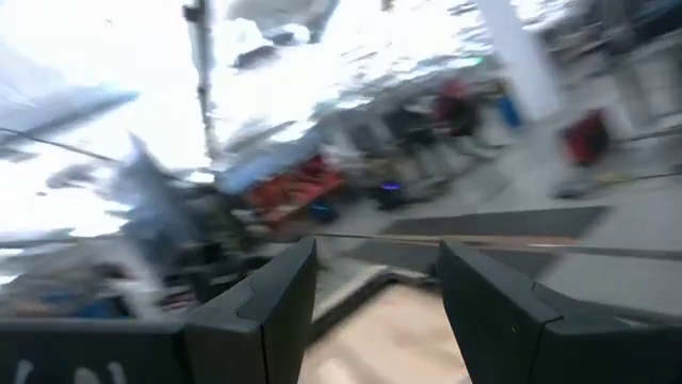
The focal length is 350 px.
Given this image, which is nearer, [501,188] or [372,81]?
[501,188]

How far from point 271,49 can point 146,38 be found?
1321 millimetres

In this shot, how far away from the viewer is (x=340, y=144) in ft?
14.655

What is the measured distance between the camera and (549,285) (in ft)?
6.108

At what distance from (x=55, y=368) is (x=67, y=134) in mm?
4020

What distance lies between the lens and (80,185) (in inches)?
126.94

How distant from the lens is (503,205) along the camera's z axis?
3.138 m

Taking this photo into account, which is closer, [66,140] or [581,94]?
[66,140]

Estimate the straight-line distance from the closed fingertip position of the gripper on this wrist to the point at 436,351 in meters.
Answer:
0.501

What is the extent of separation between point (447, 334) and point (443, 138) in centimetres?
403.2

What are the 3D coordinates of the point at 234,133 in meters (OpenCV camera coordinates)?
(-1.311, -0.723, 4.136)

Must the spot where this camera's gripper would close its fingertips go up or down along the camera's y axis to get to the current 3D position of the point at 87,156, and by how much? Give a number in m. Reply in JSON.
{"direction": "up", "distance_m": 0.371}

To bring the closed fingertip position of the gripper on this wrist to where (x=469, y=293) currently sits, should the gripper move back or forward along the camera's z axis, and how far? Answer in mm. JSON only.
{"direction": "back", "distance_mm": 27}

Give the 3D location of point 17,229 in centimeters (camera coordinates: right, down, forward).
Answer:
(-298.4, 32.5, 312.3)

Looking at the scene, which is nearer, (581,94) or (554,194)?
(554,194)

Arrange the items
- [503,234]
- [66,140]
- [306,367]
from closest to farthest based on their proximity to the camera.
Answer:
[306,367] → [503,234] → [66,140]

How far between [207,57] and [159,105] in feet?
2.252

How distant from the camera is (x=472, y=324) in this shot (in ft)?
0.267

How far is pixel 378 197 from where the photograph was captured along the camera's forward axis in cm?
458.1

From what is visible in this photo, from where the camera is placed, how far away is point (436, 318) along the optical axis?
2.041 ft

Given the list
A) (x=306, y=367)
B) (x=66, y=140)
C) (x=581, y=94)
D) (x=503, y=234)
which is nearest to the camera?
(x=306, y=367)

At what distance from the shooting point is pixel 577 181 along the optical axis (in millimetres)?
2802

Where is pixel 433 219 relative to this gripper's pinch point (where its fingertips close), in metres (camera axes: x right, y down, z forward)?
(0.951, 0.252, 3.640)

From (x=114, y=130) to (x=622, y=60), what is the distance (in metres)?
4.767

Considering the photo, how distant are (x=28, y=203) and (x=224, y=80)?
2.209 m

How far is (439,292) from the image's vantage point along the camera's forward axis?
684mm

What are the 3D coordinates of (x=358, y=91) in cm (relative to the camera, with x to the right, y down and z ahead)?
(17.6, -127.7, 428.9)
